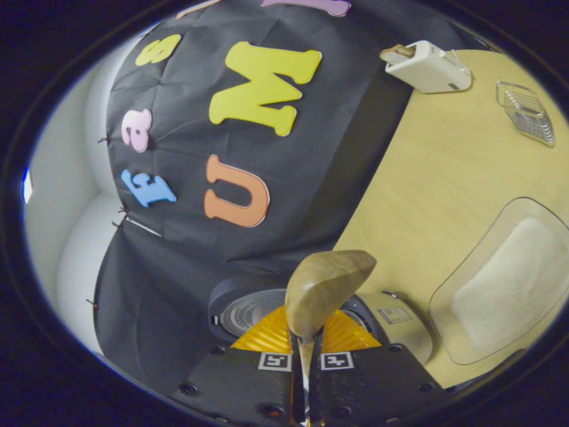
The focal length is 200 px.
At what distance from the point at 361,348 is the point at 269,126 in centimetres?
67.7

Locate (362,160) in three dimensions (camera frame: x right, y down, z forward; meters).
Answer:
(0.275, -0.223, 0.641)

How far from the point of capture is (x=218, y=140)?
649 millimetres

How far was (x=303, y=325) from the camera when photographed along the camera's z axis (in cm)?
8.8

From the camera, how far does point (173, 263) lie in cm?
99.4

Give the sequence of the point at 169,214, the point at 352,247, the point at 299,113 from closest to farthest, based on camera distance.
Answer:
the point at 299,113, the point at 352,247, the point at 169,214

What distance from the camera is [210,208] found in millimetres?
865

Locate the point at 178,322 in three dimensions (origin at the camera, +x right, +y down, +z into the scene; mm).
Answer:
(-591, 634, 760)

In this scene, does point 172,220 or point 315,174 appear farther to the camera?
point 172,220

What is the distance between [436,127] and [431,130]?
0.073ft

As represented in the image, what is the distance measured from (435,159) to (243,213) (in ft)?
2.498

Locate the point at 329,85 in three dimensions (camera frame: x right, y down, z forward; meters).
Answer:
(0.127, -0.459, 0.474)

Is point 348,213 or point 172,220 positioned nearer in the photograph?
point 348,213

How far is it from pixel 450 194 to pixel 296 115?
20.19 inches

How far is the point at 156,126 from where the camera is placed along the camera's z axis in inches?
23.53

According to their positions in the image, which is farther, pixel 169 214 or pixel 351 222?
pixel 169 214

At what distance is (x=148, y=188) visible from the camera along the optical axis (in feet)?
2.688

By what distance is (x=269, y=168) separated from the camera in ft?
2.323

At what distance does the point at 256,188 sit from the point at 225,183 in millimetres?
136

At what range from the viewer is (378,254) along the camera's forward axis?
52.6 cm

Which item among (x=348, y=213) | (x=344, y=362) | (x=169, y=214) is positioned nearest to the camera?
(x=344, y=362)

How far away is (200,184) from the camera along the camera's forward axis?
0.787 m

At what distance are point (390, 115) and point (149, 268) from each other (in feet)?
4.882
